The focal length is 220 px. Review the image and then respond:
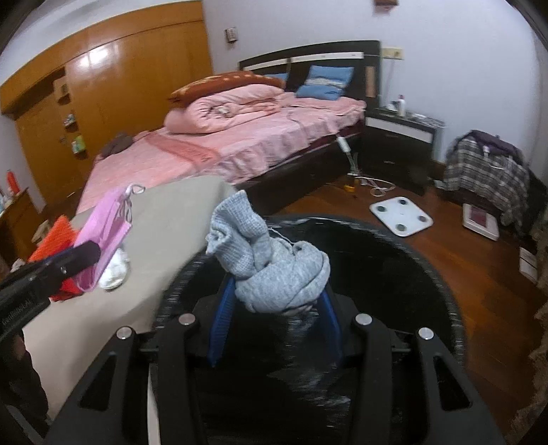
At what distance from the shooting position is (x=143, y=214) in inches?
16.71

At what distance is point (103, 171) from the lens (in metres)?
1.07

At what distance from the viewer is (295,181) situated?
47.29 inches

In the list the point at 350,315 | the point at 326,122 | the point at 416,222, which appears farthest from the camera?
the point at 326,122

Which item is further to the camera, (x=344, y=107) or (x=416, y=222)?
(x=344, y=107)

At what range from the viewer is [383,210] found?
3.530ft

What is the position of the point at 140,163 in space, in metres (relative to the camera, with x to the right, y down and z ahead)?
(-0.710, -0.317, 0.965)

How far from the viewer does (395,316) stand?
238mm

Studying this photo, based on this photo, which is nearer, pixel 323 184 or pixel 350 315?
pixel 350 315

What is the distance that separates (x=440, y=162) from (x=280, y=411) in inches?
67.26

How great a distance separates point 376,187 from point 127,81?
11.046 ft

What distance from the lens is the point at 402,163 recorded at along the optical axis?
1.16m

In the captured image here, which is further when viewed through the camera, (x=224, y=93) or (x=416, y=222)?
(x=224, y=93)

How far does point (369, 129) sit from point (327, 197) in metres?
0.55

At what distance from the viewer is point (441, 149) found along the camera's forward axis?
115.5 centimetres

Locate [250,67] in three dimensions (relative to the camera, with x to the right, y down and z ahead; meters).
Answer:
(-0.296, -1.910, 2.153)

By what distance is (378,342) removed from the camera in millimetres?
60

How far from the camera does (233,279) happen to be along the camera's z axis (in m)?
0.10

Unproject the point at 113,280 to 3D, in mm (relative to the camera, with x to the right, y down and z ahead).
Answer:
(-251, 90, 262)

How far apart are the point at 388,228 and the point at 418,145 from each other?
556mm

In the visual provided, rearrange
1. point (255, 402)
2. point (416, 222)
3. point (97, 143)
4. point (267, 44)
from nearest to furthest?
point (255, 402), point (416, 222), point (267, 44), point (97, 143)

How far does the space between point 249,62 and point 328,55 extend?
1.21 m

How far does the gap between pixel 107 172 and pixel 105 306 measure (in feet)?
3.90
